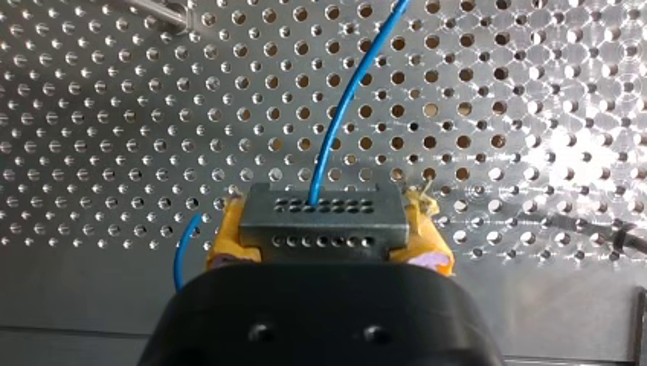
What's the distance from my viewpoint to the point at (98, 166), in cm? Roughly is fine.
32 cm
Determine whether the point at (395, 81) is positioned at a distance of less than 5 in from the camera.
nope
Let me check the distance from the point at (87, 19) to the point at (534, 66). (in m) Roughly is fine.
0.29 m
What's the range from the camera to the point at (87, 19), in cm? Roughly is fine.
31 cm
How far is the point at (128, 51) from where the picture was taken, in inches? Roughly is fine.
12 in
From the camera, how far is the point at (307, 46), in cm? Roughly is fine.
29 cm
